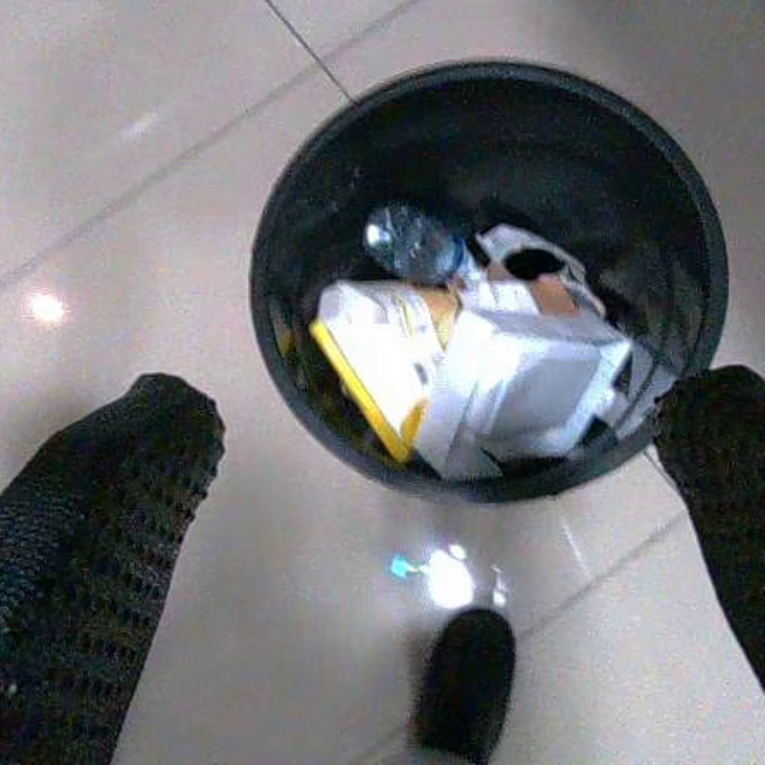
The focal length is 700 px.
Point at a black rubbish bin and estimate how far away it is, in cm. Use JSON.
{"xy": [486, 143], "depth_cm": 47.1}
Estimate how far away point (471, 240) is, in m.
0.554
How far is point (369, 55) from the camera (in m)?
0.723
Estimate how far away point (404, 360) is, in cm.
45.7
